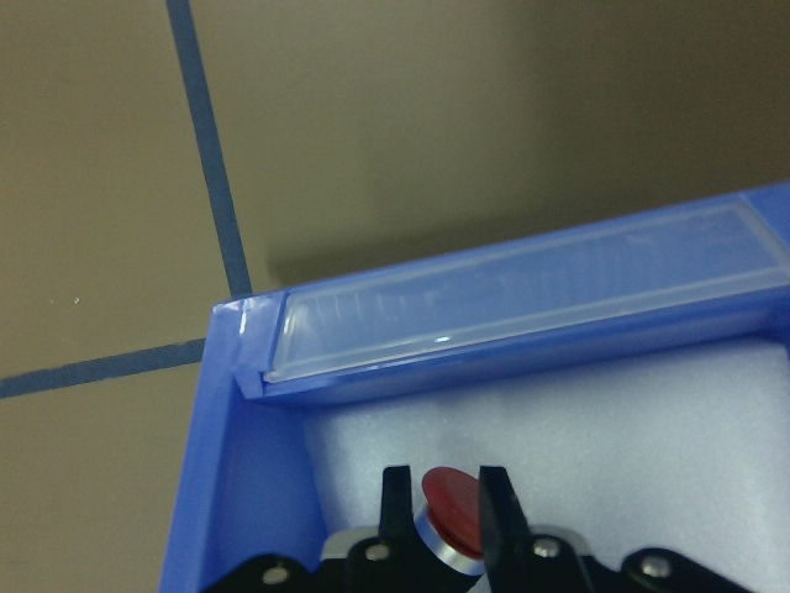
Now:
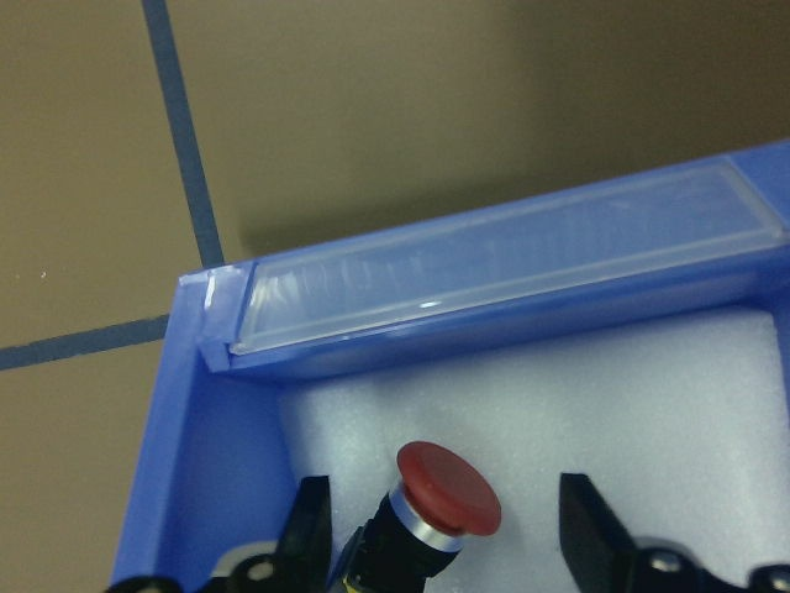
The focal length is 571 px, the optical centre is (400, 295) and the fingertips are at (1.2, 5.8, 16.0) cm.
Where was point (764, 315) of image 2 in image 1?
[778, 347]
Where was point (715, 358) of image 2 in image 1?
[730, 389]
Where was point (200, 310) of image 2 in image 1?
[234, 339]
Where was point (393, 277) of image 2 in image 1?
[420, 309]
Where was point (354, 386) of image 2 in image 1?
[379, 412]
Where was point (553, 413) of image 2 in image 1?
[572, 440]
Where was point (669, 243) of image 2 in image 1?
[686, 280]
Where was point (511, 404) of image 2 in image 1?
[531, 432]
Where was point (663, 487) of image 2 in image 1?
[679, 514]
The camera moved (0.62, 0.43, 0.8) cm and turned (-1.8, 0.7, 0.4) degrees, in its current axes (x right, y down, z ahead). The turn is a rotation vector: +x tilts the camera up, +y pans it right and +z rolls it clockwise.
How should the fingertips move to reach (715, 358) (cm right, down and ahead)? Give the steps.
Match in image 1: (730, 389)
Lens distortion: small
Corrected for the turn = (730, 389) rotated by (1.8, -0.7, -0.4) degrees = (720, 368)
Shift in y = 368 − 358 = 10 px
Pixels from centre = 368 − 295 = 73 px
Depth = (focal length × move down − pixels from centre × move ahead) / shift = (571 × 0.43 − 73 × 0.8) / 10 = (245.53 − 58.4) / 10 = 187.13 / 10 = 18.7 cm
Right of the camera = (x − centre x) × depth / focal length = (715 − 400) × 18.7 / 571 = 10.3 cm
Down from the camera = (y − centre y) × depth / focal length = (358 − 295) × 18.7 / 571 = 2.1 cm
Offset = (right, down, depth) − fingertips = (10.3, 2.1, 18.7) − (1.2, 5.8, 16.0) = (9.1, -3.7, 2.7) cm
Would the fingertips close on that exact spot? no
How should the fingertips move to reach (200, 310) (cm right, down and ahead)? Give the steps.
Match in image 1: (234, 339)
Lens distortion: small
Corrected for the turn = (234, 339) rotated by (1.8, -0.7, -0.4) degrees = (227, 322)
Shift in x = 227 − 200 = 27 px
Pixels from centre = 227 − 400 = -173 px
Depth = (focal length × move right − pixels from centre × move ahead) / shift = (571 × 0.62 − (-173) × 0.8) / 27 = (354.02 − (-138.4)) / 27 = 492.42 / 27 = 18.2 cm
Right of the camera = (x − centre x) × depth / focal length = (200 − 400) × 18.2 / 571 = -6.4 cm
Down from the camera = (y − centre y) × depth / focal length = (310 − 295) × 18.2 / 571 = 0.5 cm
Offset = (right, down, depth) − fingertips = (-6.4, 0.5, 18.2) − (1.2, 5.8, 16.0) = (-7.6, -5.3, 2.2) cm
Would the fingertips close on that exact spot? no
